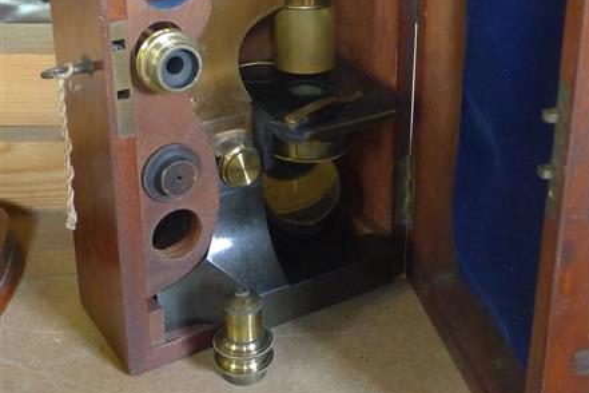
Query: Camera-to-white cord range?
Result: 69.0 cm
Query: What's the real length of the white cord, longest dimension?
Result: 7.3 cm
